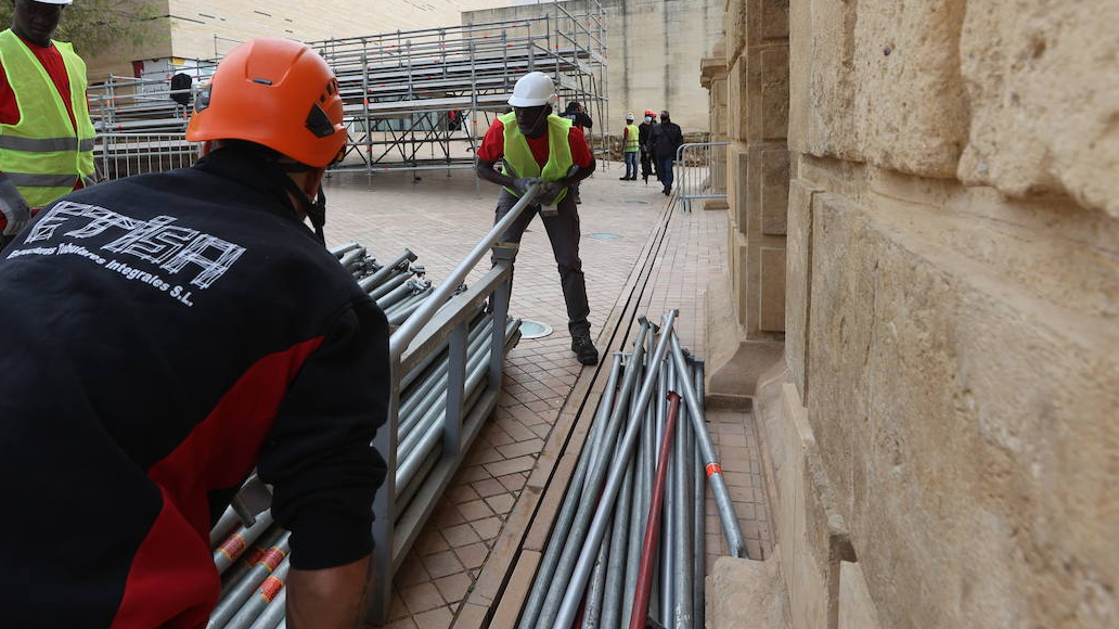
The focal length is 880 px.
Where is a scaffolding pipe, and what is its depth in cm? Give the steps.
Position in the image: (712, 469)
Edge pixels: (676, 341), (740, 555)
Size in pixels = sqrt((740 - 676)^2 + (555 - 341)^2) = 223 px
Physical size: about 83.5 cm
Depth = focal length * physical size / size in pixels = 880 * 83.5 / 223 = 329.5 cm
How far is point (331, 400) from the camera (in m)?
1.857
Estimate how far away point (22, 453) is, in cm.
161.9
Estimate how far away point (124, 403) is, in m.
1.691
